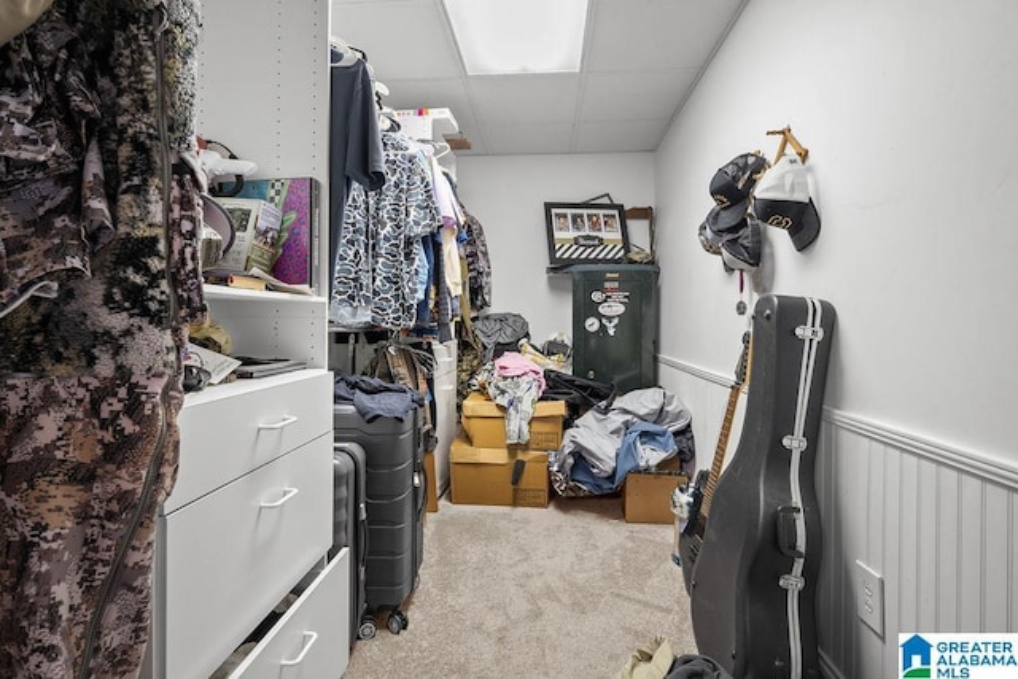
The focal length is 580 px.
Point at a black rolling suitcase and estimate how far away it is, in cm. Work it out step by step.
Location: (388, 508)
Edges: (384, 417), (396, 633)
Size in pixels = √((396 − 384)² + (633 − 417)²) = 216 px
Actual size ≈ 70.0 cm
Distance = focal length × actual size ÷ size in pixels = 580 × 70.0 ÷ 216 = 188.0 cm
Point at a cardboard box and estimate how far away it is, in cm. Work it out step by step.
Location: (495, 423)
Edges: (462, 419), (560, 426)
Size in pixels = √((560 − 462)² + (426 − 419)²) = 98 px
Actual size ≈ 47.8 cm
Distance = focal length × actual size ÷ size in pixels = 580 × 47.8 ÷ 98 = 282.9 cm
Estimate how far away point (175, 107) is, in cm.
95.0
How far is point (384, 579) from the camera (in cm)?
186.6
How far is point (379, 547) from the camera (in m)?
1.877
